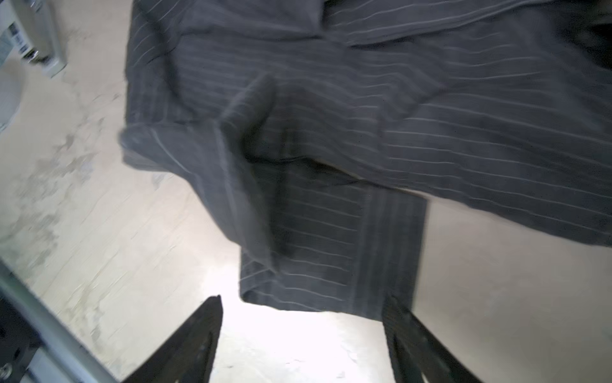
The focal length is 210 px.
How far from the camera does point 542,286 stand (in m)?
0.16

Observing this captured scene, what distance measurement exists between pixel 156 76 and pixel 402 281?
12.59 inches

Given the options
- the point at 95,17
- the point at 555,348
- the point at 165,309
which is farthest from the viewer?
the point at 95,17

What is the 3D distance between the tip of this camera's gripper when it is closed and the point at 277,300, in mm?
110

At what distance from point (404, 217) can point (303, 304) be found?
112 millimetres

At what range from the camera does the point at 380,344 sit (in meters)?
0.17

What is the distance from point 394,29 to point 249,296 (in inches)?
10.20

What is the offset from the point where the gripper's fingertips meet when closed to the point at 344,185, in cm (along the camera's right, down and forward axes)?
(3.9, -5.4, 10.0)

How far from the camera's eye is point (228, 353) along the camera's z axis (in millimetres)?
196

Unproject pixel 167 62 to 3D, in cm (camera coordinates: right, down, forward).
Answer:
(-16.3, -14.3, 26.0)

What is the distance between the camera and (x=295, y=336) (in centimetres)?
18.8

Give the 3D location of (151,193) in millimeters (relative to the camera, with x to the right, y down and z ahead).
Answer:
(-170, 5, 243)

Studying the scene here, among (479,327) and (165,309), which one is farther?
(165,309)

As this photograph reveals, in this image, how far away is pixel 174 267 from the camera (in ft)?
0.72

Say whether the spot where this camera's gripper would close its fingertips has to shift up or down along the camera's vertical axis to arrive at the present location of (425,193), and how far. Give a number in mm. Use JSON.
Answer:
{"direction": "up", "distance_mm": 47}

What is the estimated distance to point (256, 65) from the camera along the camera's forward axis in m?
0.24

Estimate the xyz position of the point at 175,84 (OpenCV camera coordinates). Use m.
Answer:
(-0.150, -0.116, 0.255)

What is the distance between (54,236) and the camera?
0.26m

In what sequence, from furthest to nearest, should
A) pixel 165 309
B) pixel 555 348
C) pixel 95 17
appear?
pixel 95 17
pixel 165 309
pixel 555 348

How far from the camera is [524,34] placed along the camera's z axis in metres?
0.17

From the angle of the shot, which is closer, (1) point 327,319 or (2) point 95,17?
(1) point 327,319

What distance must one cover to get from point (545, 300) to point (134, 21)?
47.3 cm

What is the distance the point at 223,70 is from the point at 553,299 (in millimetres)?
361

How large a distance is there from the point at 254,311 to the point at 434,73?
10.29 inches

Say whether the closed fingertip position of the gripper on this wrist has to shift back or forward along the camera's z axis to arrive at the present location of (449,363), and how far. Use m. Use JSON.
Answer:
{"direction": "back", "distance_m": 0.034}

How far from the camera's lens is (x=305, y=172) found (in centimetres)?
20.1
